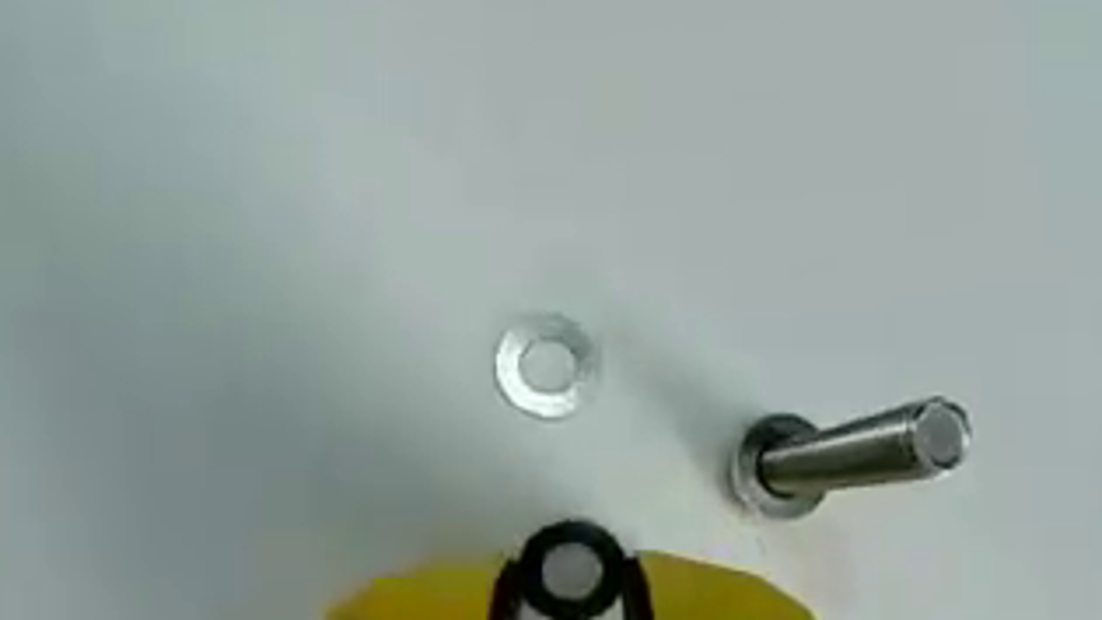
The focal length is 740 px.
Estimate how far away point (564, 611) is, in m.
0.120
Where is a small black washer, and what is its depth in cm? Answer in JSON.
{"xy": [568, 537], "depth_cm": 12.3}
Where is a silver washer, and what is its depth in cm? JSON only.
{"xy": [519, 373], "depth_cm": 13.5}
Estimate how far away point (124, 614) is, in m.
0.113
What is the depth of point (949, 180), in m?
0.156
